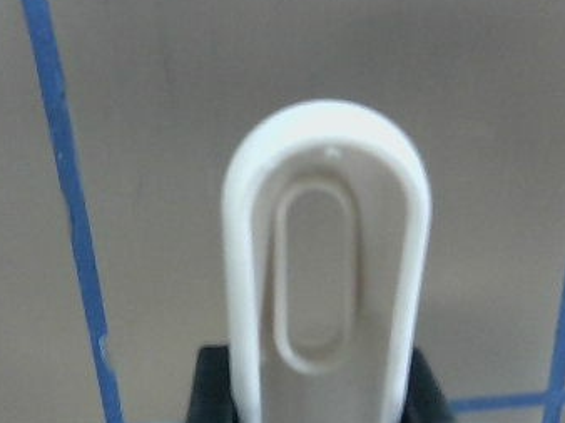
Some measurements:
The estimated depth of the surface at (562,204) from the camera is 36cm.
The surface at (279,283) has a depth from the camera of 14cm.
Out of the surface at (291,14) and the surface at (313,318), the one further from the camera is the surface at (313,318).
The distance between the lens and the surface at (69,343) is 37cm.
The distance of the surface at (87,20) from the surface at (278,50) is about 8cm.
Seen from the camera, the surface at (87,20) lies at a depth of 31cm.
The distance separating the surface at (69,343) and the surface at (313,318) is roughly 12cm.
From the viewpoint of this photo, the surface at (278,50) is 32cm away.
